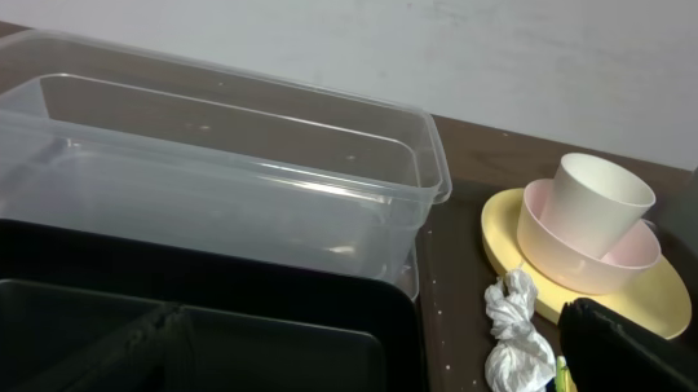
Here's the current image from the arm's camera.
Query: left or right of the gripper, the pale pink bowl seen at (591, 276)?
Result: right
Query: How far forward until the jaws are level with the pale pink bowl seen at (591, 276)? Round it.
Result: 20 cm
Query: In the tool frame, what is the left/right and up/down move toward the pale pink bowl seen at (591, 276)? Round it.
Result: right: 17 cm, down: 15 cm
